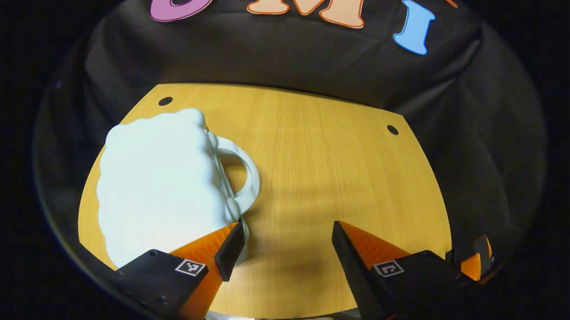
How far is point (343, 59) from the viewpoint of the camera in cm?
40.9

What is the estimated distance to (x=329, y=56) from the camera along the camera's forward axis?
0.41 meters

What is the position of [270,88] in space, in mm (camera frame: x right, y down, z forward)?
(-50, -279, 550)

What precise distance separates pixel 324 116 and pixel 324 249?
0.42 meters

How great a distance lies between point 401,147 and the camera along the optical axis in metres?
0.49

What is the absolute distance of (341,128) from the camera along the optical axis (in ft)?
1.62

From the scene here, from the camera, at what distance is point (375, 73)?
0.43 meters

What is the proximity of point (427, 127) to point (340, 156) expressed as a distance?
43.0 cm

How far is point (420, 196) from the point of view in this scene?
38.7cm

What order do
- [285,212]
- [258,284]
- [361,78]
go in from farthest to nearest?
[361,78]
[285,212]
[258,284]

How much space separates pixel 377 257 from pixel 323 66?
53.3cm

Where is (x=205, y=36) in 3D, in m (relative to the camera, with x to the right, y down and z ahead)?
(-0.236, -0.402, 0.337)

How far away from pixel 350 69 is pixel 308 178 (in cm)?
39.7

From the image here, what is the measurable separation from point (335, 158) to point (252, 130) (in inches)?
9.01

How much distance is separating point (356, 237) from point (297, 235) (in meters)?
0.21

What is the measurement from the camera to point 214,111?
1.498 ft

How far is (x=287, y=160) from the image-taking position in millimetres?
399

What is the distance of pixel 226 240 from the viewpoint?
0.356 feet

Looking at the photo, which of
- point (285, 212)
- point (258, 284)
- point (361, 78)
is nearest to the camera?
point (258, 284)

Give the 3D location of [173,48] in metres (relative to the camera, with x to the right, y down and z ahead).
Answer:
(-0.361, -0.398, 0.347)

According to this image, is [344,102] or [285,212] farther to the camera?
[344,102]

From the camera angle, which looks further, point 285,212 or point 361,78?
point 361,78

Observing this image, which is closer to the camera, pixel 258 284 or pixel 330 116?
pixel 258 284
